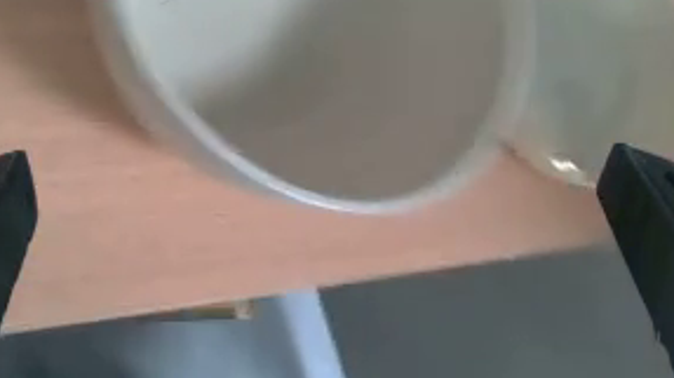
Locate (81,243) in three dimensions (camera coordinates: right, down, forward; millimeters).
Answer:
(-78, 16, 226)

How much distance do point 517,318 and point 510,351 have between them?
0.04 m

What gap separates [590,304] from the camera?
26.90 inches

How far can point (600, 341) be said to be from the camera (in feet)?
2.24

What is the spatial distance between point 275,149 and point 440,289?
62.2 cm

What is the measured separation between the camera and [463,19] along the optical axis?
26.0 cm

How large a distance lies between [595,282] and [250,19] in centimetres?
49.3

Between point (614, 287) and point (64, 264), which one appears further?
point (614, 287)

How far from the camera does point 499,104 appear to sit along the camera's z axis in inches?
9.59

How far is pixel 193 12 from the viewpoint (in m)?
0.27

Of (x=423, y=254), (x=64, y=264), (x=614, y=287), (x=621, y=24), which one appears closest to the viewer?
(x=64, y=264)

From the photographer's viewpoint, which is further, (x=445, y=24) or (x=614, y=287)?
(x=614, y=287)

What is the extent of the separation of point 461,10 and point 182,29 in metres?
0.09

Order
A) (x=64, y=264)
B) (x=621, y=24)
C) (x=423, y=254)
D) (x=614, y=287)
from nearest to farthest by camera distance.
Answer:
1. (x=64, y=264)
2. (x=423, y=254)
3. (x=621, y=24)
4. (x=614, y=287)

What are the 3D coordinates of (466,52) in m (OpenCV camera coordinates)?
(0.041, -0.044, 0.257)

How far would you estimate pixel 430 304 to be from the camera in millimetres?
864

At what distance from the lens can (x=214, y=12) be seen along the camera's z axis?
271mm

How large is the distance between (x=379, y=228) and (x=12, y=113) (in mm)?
140

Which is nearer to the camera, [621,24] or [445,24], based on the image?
[445,24]

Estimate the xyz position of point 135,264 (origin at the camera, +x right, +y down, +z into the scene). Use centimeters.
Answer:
(-6.4, 2.4, 23.5)

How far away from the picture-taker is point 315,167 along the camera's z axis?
244 millimetres

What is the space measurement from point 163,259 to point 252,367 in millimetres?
884

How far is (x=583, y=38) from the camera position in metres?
0.40
